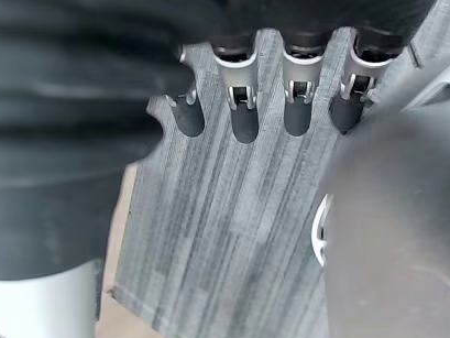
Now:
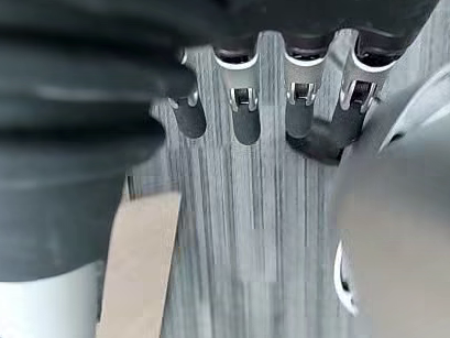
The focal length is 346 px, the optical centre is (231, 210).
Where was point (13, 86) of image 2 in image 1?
on the gripper
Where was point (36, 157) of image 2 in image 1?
on the gripper
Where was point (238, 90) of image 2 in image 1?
on the gripper
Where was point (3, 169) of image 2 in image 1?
on the gripper
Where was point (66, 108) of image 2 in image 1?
on the gripper
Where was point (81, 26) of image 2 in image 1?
on the gripper
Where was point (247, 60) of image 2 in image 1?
on the gripper
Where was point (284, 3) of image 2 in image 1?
on the gripper
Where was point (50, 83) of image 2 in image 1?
on the gripper
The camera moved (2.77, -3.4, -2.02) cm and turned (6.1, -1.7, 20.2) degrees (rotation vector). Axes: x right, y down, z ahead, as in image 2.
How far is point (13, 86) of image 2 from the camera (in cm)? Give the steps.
In image 1: it moves with the camera, so can't triangulate
Depth ~ 4.5 cm
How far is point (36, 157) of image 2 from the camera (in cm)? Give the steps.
In image 1: it moves with the camera, so can't triangulate
Depth ~ 4.9 cm
